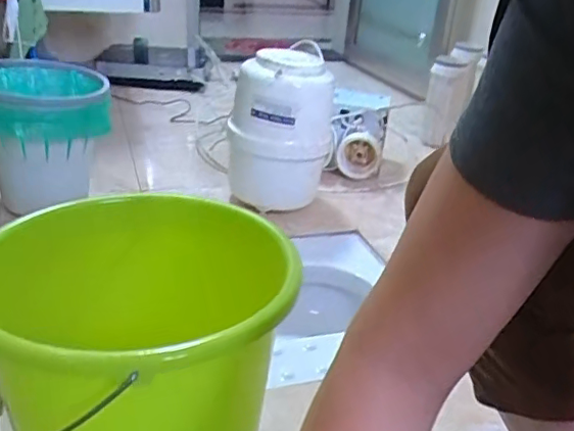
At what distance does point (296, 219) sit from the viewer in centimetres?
135.5

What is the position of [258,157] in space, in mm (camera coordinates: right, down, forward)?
(-60, -123, 1241)

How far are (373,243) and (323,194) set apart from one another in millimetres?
206

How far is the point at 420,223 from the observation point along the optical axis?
33.2 centimetres

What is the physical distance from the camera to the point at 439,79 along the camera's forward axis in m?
1.75

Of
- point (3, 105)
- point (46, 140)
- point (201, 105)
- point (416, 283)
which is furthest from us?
point (201, 105)

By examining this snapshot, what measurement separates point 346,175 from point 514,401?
1042 mm

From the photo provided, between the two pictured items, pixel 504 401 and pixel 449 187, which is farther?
pixel 504 401

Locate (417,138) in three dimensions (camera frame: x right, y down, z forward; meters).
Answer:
(0.452, -0.268, 2.022)

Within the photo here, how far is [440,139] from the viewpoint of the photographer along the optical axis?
5.798 ft

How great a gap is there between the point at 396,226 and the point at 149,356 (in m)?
1.01

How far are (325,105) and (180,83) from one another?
0.96 meters

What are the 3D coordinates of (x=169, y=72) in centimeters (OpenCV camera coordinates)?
(-44.1, -53.7, 218.0)

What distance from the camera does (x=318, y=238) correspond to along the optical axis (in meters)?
1.26

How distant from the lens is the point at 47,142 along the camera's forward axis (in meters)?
1.11

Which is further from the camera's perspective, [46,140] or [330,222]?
[330,222]

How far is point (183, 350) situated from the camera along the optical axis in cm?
45.7

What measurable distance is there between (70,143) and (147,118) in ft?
2.35

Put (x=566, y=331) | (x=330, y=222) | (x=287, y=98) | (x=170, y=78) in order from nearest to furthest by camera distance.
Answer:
(x=566, y=331) < (x=287, y=98) < (x=330, y=222) < (x=170, y=78)

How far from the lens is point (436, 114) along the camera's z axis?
1746 mm

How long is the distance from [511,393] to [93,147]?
0.97 metres

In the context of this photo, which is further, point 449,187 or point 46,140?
point 46,140

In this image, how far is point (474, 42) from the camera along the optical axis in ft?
6.56
